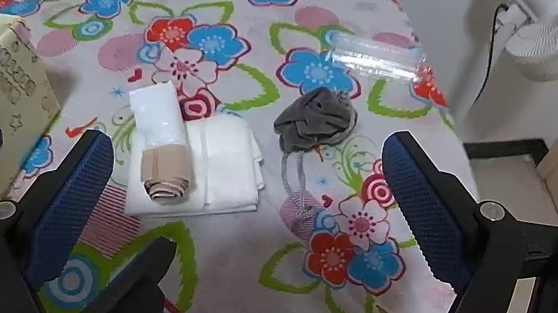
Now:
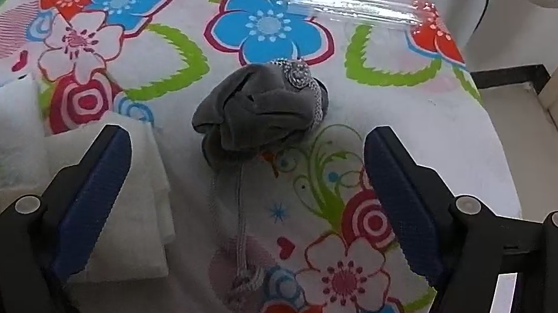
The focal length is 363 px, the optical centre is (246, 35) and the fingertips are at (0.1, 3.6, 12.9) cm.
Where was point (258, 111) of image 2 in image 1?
[323, 112]
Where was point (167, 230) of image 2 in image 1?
[259, 182]
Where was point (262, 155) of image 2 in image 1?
[314, 149]
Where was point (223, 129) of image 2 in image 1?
[299, 123]
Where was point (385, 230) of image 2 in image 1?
[387, 197]
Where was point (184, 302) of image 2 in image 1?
[264, 226]
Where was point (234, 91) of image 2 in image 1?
[308, 101]
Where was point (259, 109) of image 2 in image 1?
[323, 111]
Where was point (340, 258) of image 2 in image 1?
[359, 210]
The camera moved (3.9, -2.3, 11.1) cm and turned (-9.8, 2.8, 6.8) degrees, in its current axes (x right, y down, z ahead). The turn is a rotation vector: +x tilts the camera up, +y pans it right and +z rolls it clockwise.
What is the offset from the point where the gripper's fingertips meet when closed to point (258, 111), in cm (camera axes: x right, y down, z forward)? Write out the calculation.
Match in image 1: (323, 112)
Lens distortion: small
Corrected for the turn = (323, 112) rotated by (9.8, -2.8, -6.8) degrees = (308, 40)
Disparity in y = 40 − 111 = -71 px
Pixels from centre = 40 − 35 = 5 px
Depth = (focal length × move down − pixels from centre × move ahead) / disparity = (363 × (-2.3) − 5 × 11.1) / (-71) = (-834.9 − 55.5) / (-71) = -890.4 / (-71) = 12.5 cm
Right of the camera = (x − centre x) × depth / focal length = (258 − 246) × 12.5 / 363 = 0.4 cm
Down from the camera = (y − centre y) × depth / focal length = (111 − 35) × 12.5 / 363 = 2.6 cm
Offset = (right, down, depth) − fingertips = (0.4, 2.6, 12.5) − (0.1, 3.6, 12.9) = (0.3, -1.0, -0.4) cm
Between the fingers? maybe
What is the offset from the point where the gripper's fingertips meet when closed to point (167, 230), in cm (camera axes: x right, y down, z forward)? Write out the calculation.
Match in image 1: (259, 182)
Lens distortion: too large to triangulate
Depth ≈ 13.0 cm
Right of the camera ≈ -3.2 cm
Down from the camera ≈ 8.0 cm
Offset = (right, down, depth) − fingertips = (-3.2, 8.0, 13.0) − (0.1, 3.6, 12.9) = (-3.3, 4.4, 0.1) cm
Between the fingers? no
